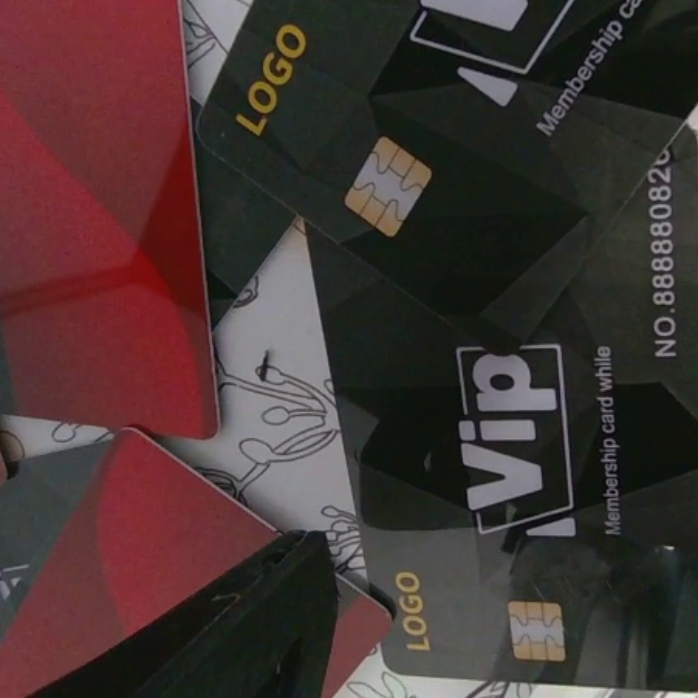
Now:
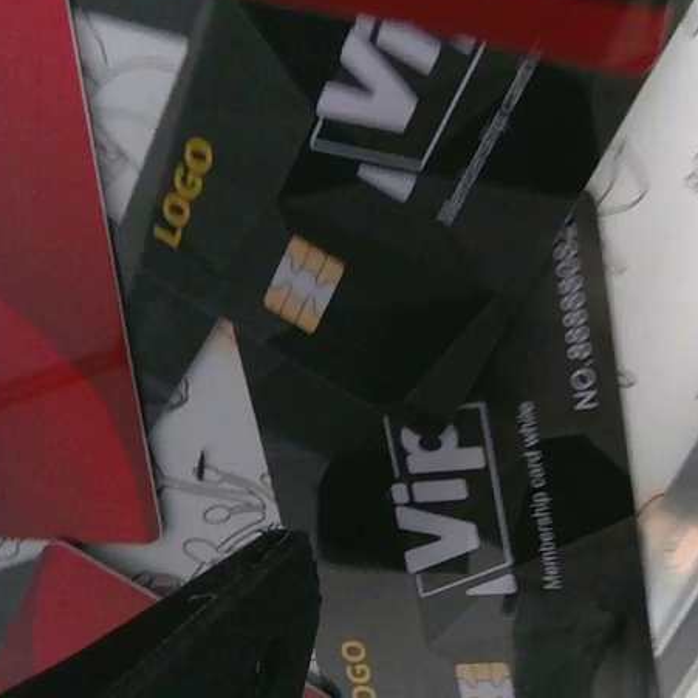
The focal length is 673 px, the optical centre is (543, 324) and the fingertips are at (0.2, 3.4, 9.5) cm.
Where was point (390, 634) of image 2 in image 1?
[445, 568]
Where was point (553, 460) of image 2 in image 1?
[625, 408]
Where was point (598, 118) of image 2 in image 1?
out of view
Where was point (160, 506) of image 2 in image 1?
[220, 404]
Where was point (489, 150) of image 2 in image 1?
[600, 59]
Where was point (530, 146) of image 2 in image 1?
[643, 57]
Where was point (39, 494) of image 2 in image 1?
[100, 384]
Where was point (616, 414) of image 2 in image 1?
out of view
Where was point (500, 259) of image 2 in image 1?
[597, 176]
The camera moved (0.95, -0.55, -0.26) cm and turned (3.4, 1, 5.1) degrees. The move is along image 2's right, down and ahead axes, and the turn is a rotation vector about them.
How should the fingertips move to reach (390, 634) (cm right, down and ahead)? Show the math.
Match in image 1: (445, 568)
Lens distortion: small
With the camera's turn undone = (445, 568) rotated by (-3.4, -1, -5.1) degrees = (455, 623)
Disparity in x = 455 - 390 = 65 px
Pixels from centre = 455 - 543 = -88 px
Depth = (focal length * move right - pixels from centre * move ahead) / disparity = (673 * 0.95 - (-88) * (-0.26)) / 65 = (639.35 - 22.88) / 65 = 616.47 / 65 = 9.5 cm
Right of the camera = (x - centre x) * depth / focal length = (390 - 543) * 9.5 / 673 = -2.2 cm
Down from the camera = (y - centre y) * depth / focal length = (634 - 324) * 9.5 / 673 = 4.4 cm
Offset = (right, down, depth) - fingertips = (-2.2, 4.4, 9.5) - (0.2, 3.4, 9.5) = (-2.4, 1.0, 0.0) cm
Would closing now pinch that exact spot? maybe
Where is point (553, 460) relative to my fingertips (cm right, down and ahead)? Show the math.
Match in image 1: (625, 408)
Lens distortion: small
With the camera's turn undone = (625, 408) rotated by (-3.4, -1, -5.1) degrees = (623, 441)
Disparity in x = 623 - 553 = 70 px
Pixels from centre = 623 - 543 = 80 px
Depth = (focal length * move right - pixels from centre * move ahead) / disparity = (673 * 0.95 - 80 * (-0.26)) / 70 = (639.35 - (-20.8)) / 70 = 660.15 / 70 = 9.4 cm
Right of the camera = (x - centre x) * depth / focal length = (553 - 543) * 9.4 / 673 = 0.1 cm
Down from the camera = (y - centre y) * depth / focal length = (460 - 324) * 9.4 / 673 = 1.9 cm
Offset = (right, down, depth) - fingertips = (0.1, 1.9, 9.4) - (0.2, 3.4, 9.5) = (-0.1, -1.5, -0.1) cm
Would closing now pinch that exact spot? maybe
